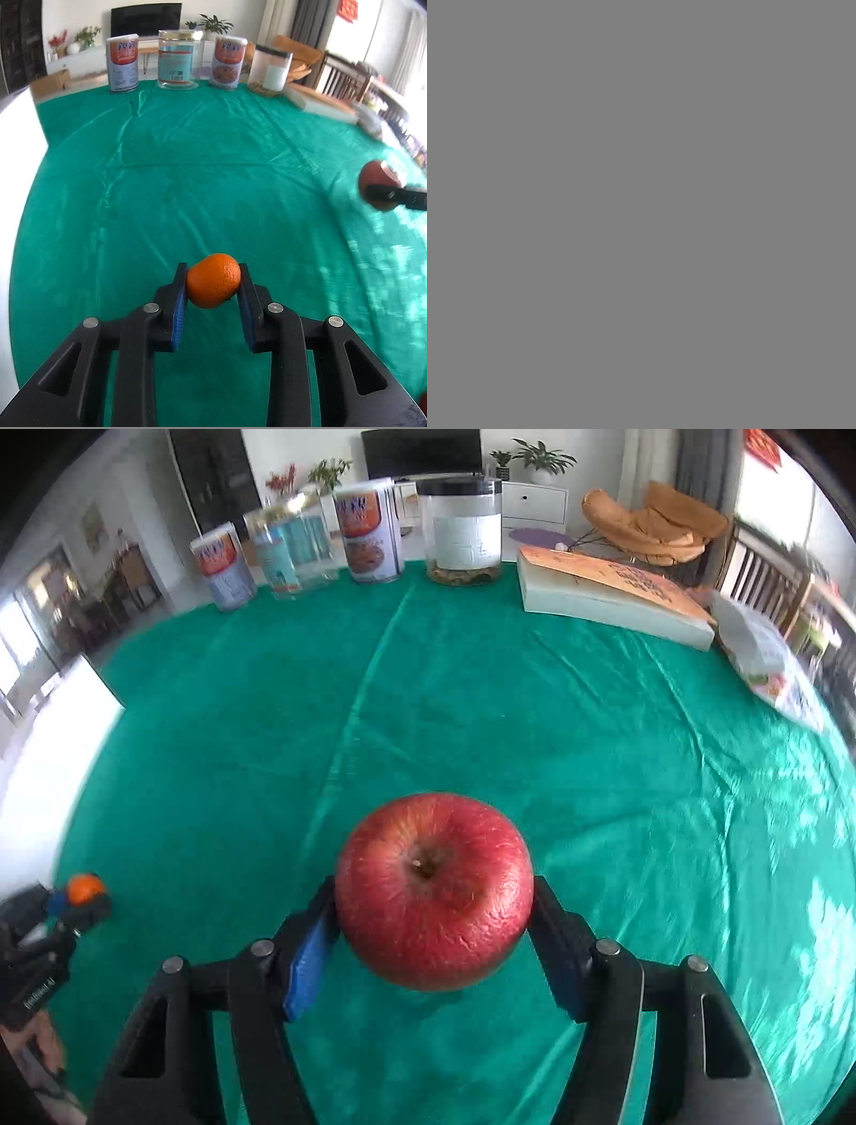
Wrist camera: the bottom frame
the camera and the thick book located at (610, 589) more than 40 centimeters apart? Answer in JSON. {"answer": false}
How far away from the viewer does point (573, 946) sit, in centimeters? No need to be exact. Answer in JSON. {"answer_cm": 7}
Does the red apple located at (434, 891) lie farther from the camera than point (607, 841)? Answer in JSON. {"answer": false}
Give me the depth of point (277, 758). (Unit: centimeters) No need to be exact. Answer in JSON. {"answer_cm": 19}
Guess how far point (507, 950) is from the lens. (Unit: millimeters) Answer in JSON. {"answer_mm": 86}
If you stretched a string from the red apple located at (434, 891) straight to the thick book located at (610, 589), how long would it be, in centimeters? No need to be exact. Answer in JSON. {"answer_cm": 30}
